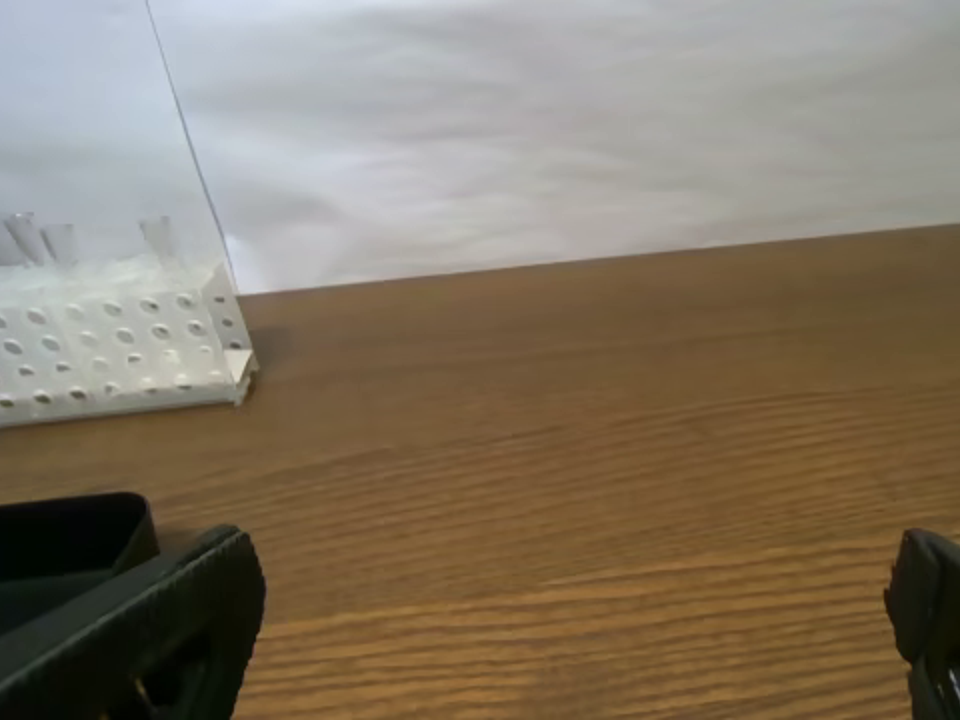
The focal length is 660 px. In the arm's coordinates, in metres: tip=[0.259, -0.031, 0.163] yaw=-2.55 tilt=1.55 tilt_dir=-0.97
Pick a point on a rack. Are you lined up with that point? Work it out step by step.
Rack: at (89, 343)
Going straight down, the gripper lands: below the image
Gap right in the image ≈ -0.322 m
Gap up in the image ≈ 0.291 m
Image right, in the arm's axes = (cos(yaw), sin(yaw)) = (cos(-2.55), sin(-2.55)) = (-0.830, -0.558)
Image up, in the arm's axes = (-sin(yaw), cos(yaw)) = (0.558, -0.830)
Move = gap right × image right + gap up × image up = -0.322 × (-0.830, -0.558) + 0.291 × (0.558, -0.830) = (0.430, -0.062) m
Target = tip + move = (0.259, -0.031) + (0.430, -0.062) = (0.689, -0.093) m
Length of the move = √(0.430² + (-0.062)²) = 0.434 m
Lined up (within 0.02 m)? 0.434 ≥ 0.02, so no
